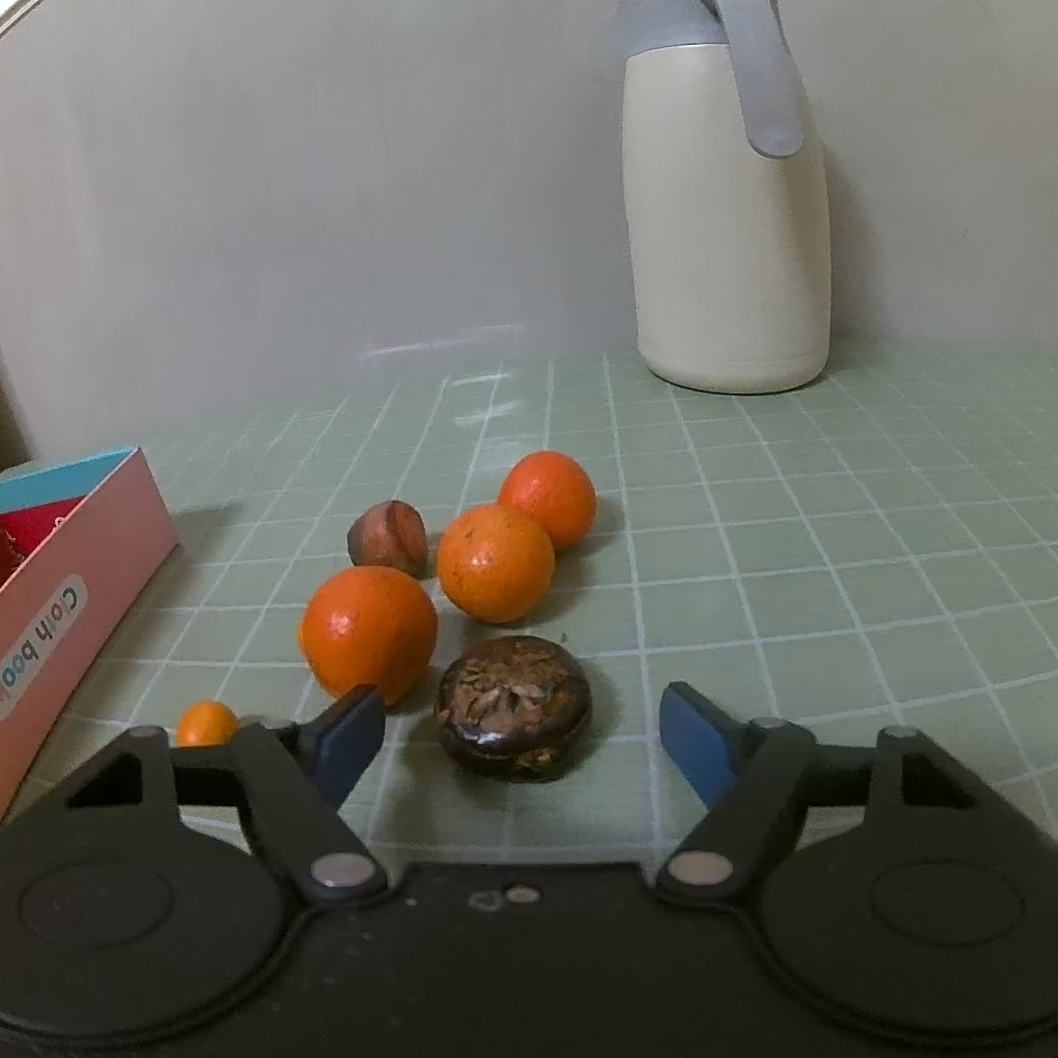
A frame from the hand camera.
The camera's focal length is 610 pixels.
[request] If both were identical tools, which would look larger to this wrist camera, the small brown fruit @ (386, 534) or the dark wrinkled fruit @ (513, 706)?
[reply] The dark wrinkled fruit
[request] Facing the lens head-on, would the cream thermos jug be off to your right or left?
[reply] Left
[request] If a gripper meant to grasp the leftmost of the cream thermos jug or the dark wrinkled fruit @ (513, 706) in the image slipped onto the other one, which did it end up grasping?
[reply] The cream thermos jug
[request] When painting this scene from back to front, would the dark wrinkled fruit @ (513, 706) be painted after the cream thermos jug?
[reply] Yes
